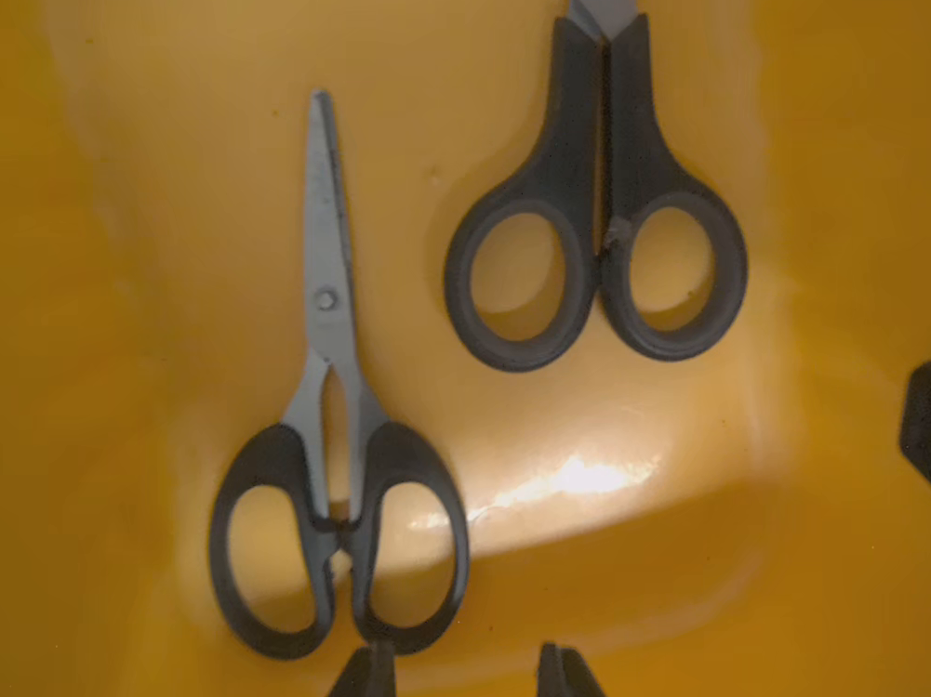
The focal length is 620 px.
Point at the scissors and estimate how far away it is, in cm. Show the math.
Pixel: (281, 461)
Opposite edges: (319, 91), (338, 550)
Apparent size = √((338 - 319)² + (550 - 91)²) = 459 px
Real size ≈ 10.0 cm
Depth = focal length · real size / apparent size = 620 · 10.0 / 459 = 13.5 cm
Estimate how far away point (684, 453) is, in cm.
16.1
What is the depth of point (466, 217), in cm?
14.1
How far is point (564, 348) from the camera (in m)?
0.146
